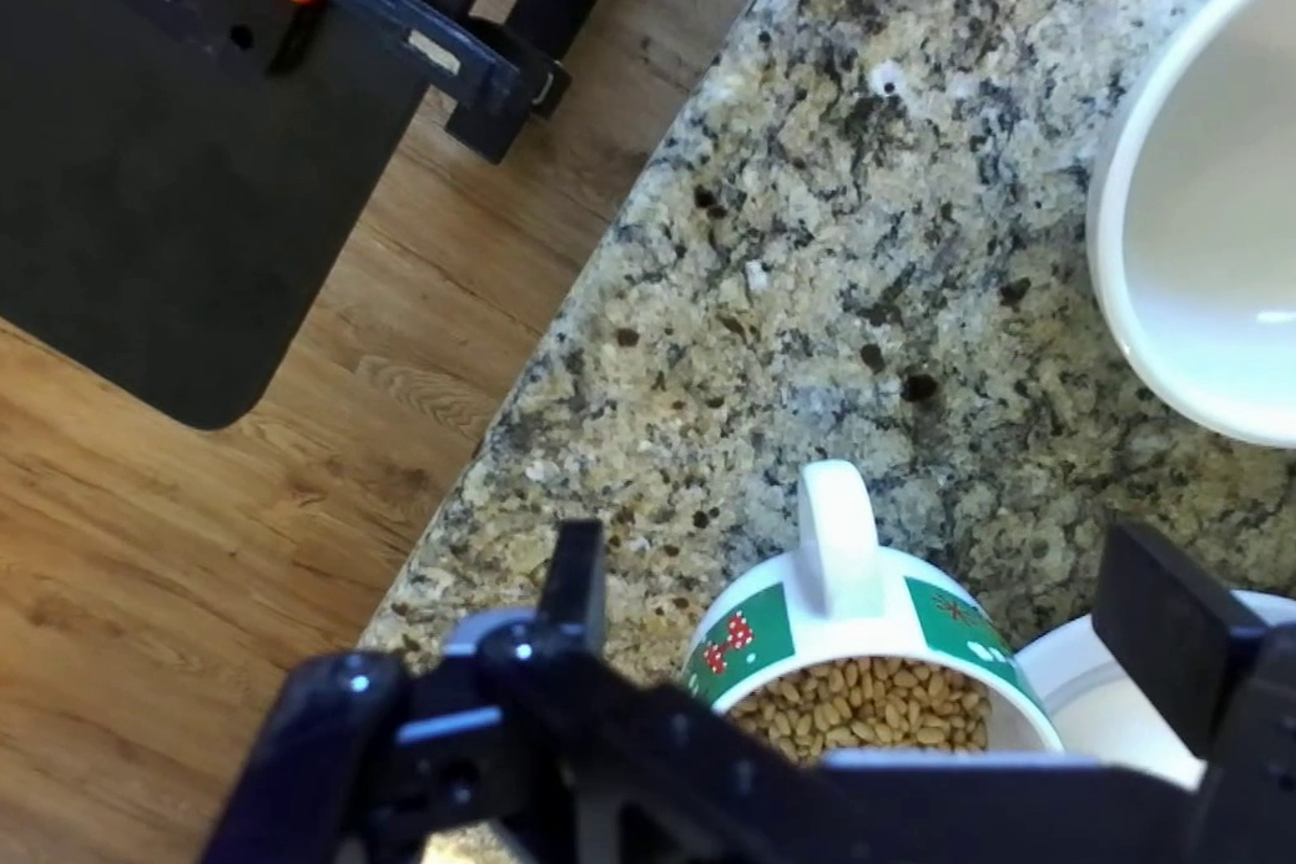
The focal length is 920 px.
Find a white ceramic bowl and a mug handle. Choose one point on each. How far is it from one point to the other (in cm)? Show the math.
White ceramic bowl: pixel (1276, 220), depth ≈ 28.1 cm
Mug handle: pixel (838, 540), depth ≈ 25.9 cm
Gap across the image ≈ 16.8 cm
Depth gap = 28.1 − 25.9 = 2.2 cm
Distance = √(gap across the image² + depth gap²) = √(16.8² + 2.2²) = 16.9 cm
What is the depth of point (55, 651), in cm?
142.3
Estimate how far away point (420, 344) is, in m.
1.214
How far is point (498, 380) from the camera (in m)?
1.223
